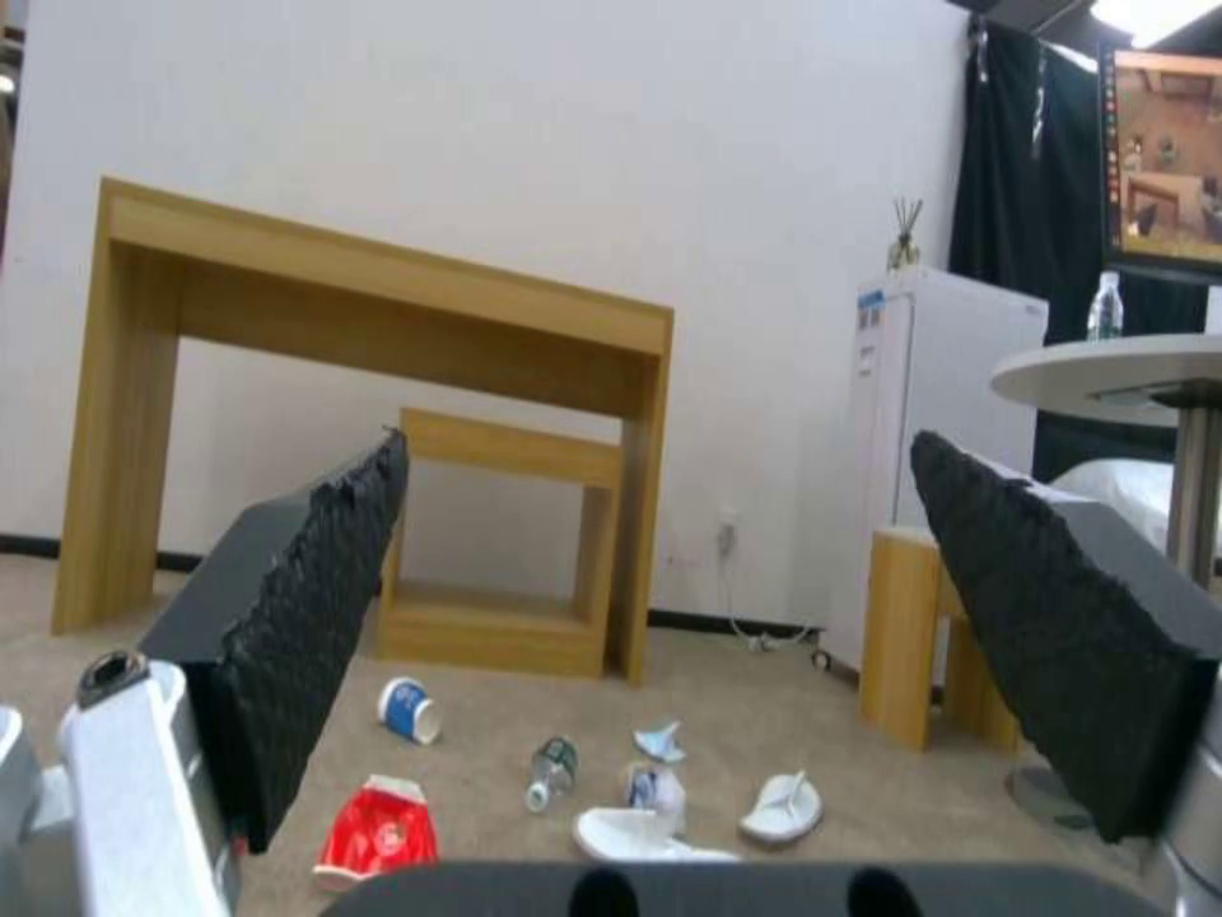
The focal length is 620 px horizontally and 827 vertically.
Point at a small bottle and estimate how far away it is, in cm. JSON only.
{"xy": [551, 771], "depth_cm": 109.0}
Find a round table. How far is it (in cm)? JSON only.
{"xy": [1120, 373], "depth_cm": 125.1}
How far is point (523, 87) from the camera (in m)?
2.286
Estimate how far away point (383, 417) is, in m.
2.164
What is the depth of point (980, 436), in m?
1.977
